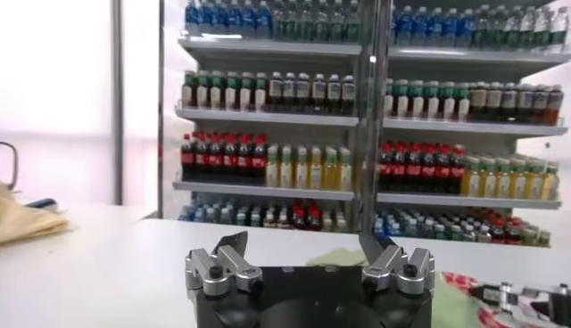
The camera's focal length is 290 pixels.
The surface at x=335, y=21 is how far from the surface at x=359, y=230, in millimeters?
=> 1033 mm
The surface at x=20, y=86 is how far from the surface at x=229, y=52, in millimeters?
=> 1474 mm
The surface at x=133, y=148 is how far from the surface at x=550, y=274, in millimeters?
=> 2319 mm
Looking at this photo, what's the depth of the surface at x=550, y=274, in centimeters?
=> 49.4 cm
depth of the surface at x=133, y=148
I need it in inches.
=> 84.7 in
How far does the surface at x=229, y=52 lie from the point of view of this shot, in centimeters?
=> 152.2 cm
